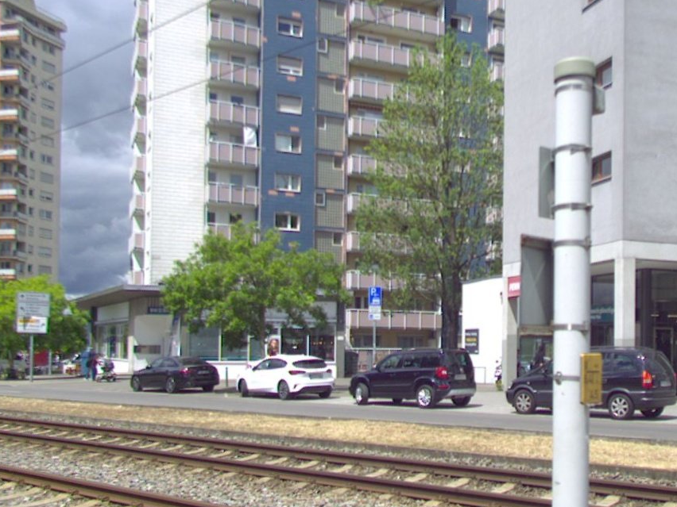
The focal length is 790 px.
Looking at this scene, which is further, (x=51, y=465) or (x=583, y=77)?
(x=51, y=465)

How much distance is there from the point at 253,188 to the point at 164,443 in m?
45.3

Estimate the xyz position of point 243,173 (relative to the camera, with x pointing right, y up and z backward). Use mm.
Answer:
(-6603, 5467, -58282)

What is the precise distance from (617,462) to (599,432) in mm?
5357

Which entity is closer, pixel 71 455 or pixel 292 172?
pixel 71 455

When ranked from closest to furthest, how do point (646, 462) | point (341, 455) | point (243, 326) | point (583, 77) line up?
point (583, 77) < point (646, 462) < point (341, 455) < point (243, 326)

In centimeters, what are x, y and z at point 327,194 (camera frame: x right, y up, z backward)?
(-66, 412, -5890)

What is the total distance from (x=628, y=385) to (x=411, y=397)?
6922mm

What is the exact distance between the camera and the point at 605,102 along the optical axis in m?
2.26

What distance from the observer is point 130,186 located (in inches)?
2557

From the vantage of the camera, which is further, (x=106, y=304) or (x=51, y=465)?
(x=106, y=304)

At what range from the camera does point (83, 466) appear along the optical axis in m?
12.0

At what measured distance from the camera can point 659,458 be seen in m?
10.3

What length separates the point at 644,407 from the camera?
1692 cm

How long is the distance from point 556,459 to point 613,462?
79 centimetres

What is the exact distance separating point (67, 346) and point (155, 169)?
44.8 ft

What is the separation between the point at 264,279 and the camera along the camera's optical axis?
30.0m

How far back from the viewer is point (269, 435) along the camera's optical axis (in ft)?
46.5

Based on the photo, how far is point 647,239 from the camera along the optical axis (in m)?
22.5

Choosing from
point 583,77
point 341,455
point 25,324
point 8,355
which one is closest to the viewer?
point 583,77

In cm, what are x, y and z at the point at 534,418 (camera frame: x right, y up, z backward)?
(490, -401, -1921)

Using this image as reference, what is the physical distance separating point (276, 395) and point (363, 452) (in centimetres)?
1507

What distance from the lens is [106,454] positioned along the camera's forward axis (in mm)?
12718
